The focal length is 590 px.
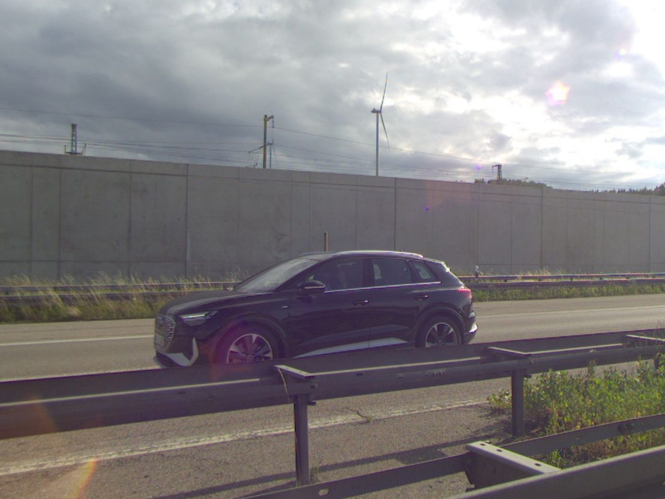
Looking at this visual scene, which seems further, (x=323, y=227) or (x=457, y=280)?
(x=323, y=227)

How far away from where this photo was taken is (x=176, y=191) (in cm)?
2413

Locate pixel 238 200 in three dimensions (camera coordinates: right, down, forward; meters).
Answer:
(-3.93, -2.00, 25.31)

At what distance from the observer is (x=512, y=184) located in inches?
1274

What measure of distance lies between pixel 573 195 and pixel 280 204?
743 inches

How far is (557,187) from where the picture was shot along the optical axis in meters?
34.1

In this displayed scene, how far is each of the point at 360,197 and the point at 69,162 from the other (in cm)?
1234

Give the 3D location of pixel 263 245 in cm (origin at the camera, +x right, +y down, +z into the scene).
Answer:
(-295, -16, 2580)

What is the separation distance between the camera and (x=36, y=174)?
862 inches

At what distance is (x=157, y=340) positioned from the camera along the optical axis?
1084cm

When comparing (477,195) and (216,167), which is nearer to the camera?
(216,167)

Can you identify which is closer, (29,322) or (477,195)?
(29,322)

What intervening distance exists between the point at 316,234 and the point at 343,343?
63.6 feet

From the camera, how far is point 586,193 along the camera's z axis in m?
35.1

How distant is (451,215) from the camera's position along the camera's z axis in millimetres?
30393

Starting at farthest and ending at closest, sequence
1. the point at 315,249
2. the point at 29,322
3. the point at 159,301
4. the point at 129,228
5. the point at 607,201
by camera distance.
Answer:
the point at 607,201 → the point at 315,249 → the point at 129,228 → the point at 159,301 → the point at 29,322

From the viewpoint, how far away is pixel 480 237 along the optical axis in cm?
3134

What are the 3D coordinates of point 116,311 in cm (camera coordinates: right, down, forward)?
(-608, 168, 1709)

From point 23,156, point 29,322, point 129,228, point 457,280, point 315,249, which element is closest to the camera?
point 457,280

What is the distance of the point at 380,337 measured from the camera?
779cm

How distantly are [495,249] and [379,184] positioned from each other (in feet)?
26.2

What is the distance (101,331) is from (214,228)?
509 inches

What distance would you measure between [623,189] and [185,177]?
27.6 meters
